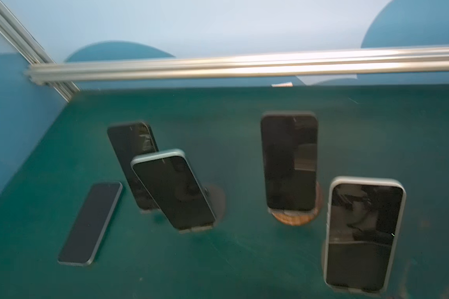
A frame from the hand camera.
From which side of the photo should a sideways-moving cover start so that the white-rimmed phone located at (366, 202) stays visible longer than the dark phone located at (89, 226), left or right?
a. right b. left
b
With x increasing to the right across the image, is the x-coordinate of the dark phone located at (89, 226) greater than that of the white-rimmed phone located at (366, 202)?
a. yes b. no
b
